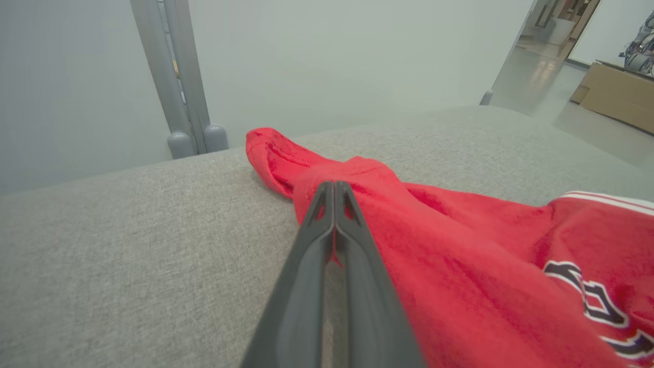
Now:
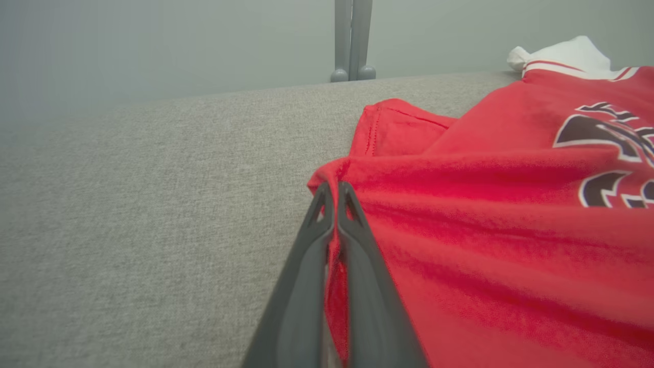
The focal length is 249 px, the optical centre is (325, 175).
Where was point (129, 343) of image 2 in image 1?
out of view
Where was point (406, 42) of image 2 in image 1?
[254, 104]
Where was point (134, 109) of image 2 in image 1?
out of view
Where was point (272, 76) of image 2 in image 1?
[90, 150]
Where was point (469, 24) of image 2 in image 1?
[313, 84]
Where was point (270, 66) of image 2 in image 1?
[85, 139]
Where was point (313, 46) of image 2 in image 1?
[140, 113]
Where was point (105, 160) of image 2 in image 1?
out of view
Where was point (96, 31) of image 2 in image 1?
out of view
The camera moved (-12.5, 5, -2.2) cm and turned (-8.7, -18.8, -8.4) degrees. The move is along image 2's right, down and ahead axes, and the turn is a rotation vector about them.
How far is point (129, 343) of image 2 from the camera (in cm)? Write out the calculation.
Match in image 1: out of view, so can't triangulate
Depth by eye ≈ 10.0 cm
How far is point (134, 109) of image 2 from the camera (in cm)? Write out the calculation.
Match in image 1: out of view, so can't triangulate
Depth by eye ≈ 24.1 cm
